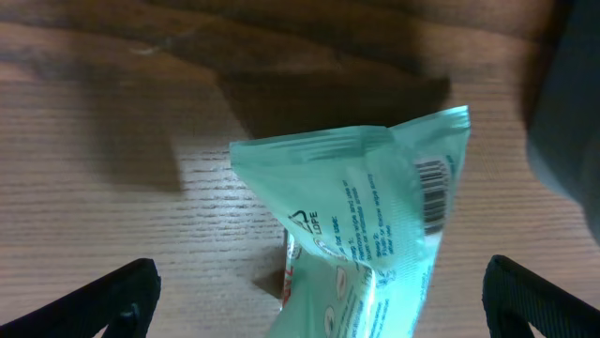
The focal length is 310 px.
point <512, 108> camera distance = 5.1 in.
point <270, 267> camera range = 5.7 in.
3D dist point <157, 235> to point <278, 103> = 3.0 in.
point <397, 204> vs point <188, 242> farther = Point <188, 242>.
